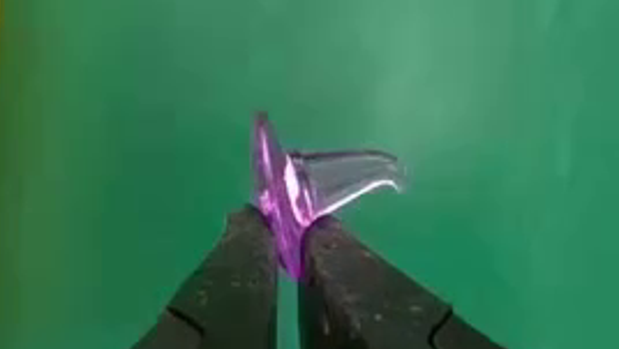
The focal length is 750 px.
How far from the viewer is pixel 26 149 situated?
0.569 feet

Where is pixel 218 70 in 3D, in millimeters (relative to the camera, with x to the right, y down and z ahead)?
(-22, -25, 178)

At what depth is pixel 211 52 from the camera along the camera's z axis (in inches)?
6.97

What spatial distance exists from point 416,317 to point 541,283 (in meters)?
0.123

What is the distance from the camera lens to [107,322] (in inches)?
7.04

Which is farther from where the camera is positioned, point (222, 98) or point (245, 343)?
point (222, 98)

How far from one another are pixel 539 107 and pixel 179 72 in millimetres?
87

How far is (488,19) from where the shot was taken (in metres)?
0.184

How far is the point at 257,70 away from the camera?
17.9 centimetres

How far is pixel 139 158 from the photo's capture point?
0.177 metres

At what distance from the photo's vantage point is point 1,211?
0.571 feet

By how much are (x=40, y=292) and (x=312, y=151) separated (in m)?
0.074

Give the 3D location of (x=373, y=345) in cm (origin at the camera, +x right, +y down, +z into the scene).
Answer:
(0.6, 1.5, 7.1)

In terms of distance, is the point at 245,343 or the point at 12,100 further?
the point at 12,100

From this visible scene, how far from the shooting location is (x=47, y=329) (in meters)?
0.177

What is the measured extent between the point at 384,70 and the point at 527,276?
60 millimetres
